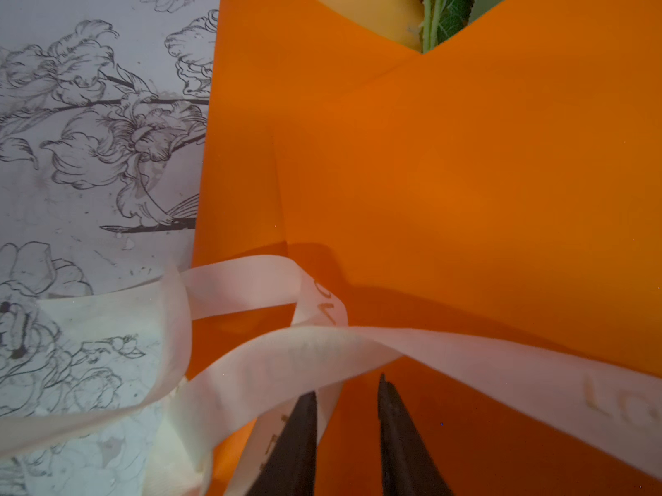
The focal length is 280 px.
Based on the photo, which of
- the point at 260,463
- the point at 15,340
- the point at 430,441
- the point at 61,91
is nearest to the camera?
the point at 260,463

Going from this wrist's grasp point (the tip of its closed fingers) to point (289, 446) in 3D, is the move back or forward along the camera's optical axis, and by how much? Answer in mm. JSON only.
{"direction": "back", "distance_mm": 26}

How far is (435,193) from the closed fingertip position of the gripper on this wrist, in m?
0.08

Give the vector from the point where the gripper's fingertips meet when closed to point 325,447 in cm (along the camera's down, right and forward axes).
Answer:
(3.2, -0.6, 2.8)

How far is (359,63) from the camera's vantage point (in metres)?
0.14

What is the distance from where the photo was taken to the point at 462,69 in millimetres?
110

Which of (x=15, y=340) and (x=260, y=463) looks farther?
(x=15, y=340)

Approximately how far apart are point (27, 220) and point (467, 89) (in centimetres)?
26.8

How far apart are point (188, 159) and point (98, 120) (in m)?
0.08

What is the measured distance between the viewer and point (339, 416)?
4.86 inches

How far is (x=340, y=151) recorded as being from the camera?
0.13m

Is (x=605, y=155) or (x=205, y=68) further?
(x=205, y=68)

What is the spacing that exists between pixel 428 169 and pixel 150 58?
23.7 centimetres

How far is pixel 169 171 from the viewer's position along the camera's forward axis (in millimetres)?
195

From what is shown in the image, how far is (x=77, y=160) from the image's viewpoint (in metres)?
0.20

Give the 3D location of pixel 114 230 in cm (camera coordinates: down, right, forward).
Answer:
(-1.1, -13.7, 18.6)

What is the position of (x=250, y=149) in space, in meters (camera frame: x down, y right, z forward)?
(-0.050, -0.043, 0.152)

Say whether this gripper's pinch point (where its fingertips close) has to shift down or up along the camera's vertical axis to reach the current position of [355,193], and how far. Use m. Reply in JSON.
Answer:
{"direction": "up", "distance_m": 0.071}

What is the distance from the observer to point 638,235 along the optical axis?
0.274 ft

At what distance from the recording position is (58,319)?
17.4cm

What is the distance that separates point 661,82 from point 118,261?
0.865 ft

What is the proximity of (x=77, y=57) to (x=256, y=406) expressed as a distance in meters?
0.29

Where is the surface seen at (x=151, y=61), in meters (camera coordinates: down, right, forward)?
(-0.135, -0.138, 0.222)

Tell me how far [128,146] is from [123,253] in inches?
2.93

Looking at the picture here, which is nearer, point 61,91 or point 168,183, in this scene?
point 168,183

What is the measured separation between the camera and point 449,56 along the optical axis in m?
0.11

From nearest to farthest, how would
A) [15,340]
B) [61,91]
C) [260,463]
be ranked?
[260,463] < [15,340] < [61,91]
